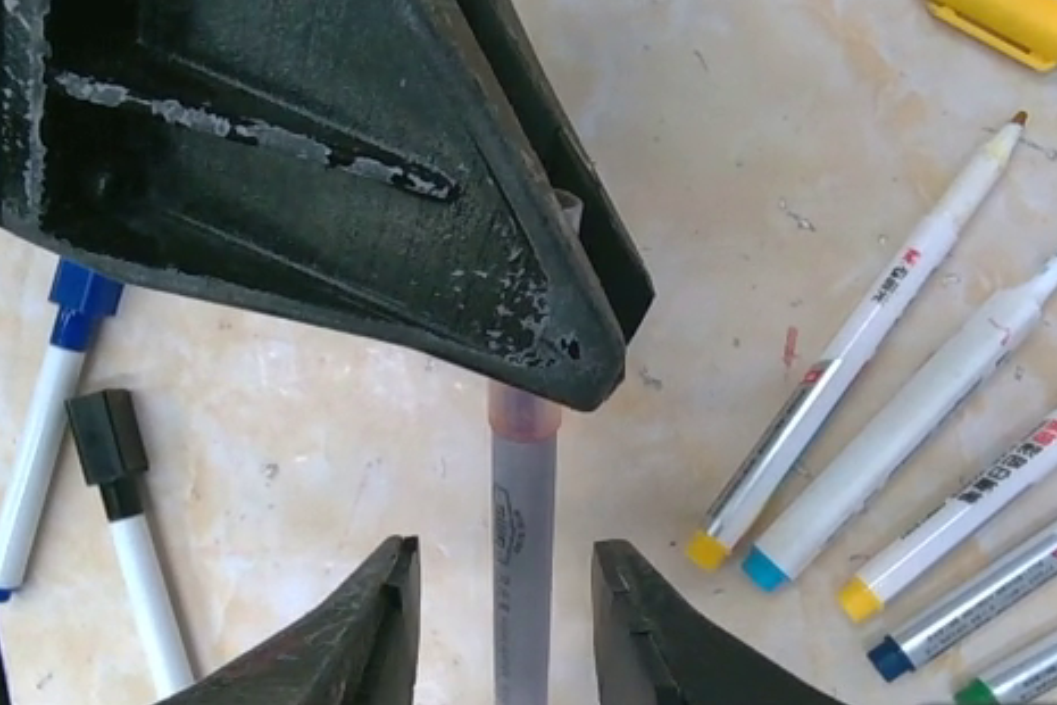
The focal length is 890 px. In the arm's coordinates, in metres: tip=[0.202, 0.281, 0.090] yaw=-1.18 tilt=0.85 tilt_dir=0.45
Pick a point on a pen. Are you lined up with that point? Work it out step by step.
Pen: at (849, 349)
Spot straight below the gripper: (513, 551)
Gap right in the image ≈ 0.076 m
Gap up in the image ≈ 0.040 m
Image right, in the arm's axes = (cos(yaw), sin(yaw)) = (cos(-1.18), sin(-1.18)) = (0.381, -0.925)
Image up, in the arm's axes = (-sin(yaw), cos(yaw)) = (0.925, 0.381)
Move = gap right × image right + gap up × image up = 0.076 × (0.381, -0.925) + 0.040 × (0.925, 0.381) = (0.066, -0.055) m
New position = tip + move = (0.202, 0.281) + (0.066, -0.055) = (0.268, 0.226) m
Distance to move = √(0.066² + (-0.055)²) = 0.086 m
Lined up (within 0.02 m)? 0.086 ≥ 0.02, so no
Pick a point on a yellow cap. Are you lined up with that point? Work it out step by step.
Yellow cap: at (1037, 28)
Spot straight below the gripper: (513, 551)
Gap right in the image ≈ 0.116 m
Gap up in the image ≈ 0.114 m
Image right, in the arm's axes = (cos(yaw), sin(yaw)) = (cos(-1.18), sin(-1.18)) = (0.381, -0.925)
Image up, in the arm's axes = (-sin(yaw), cos(yaw)) = (0.925, 0.381)
Move = gap right × image right + gap up × image up = 0.116 × (0.381, -0.925) + 0.114 × (0.925, 0.381) = (0.150, -0.064) m
New position = tip + move = (0.202, 0.281) + (0.150, -0.064) = (0.352, 0.217) m
Distance to move = √(0.150² + (-0.064)²) = 0.163 m
Lined up (within 0.02 m)? 0.163 ≥ 0.02, so no
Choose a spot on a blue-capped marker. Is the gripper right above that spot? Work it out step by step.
Blue-capped marker: at (87, 296)
Spot straight below the gripper: (513, 551)
Gap right in the image ≈ -0.113 m
Gap up in the image ≈ 0.052 m
Image right, in the arm's axes = (cos(yaw), sin(yaw)) = (cos(-1.18), sin(-1.18)) = (0.381, -0.925)
Image up, in the arm's axes = (-sin(yaw), cos(yaw)) = (0.925, 0.381)
Move = gap right × image right + gap up × image up = -0.113 × (0.381, -0.925) + 0.052 × (0.925, 0.381) = (0.005, 0.124) m
New position = tip + move = (0.202, 0.281) + (0.005, 0.124) = (0.207, 0.405) m
Distance to move = √(0.005² + 0.124²) = 0.124 m
Lined up (within 0.02 m)? 0.124 ≥ 0.02, so no
